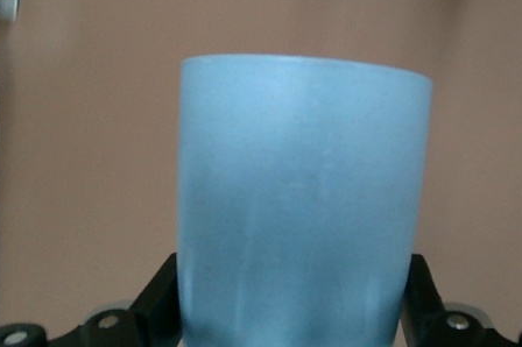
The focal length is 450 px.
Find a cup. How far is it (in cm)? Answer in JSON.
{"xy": [301, 149], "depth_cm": 11.3}
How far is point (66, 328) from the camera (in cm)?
62.0
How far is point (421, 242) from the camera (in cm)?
49.2
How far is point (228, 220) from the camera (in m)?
0.118
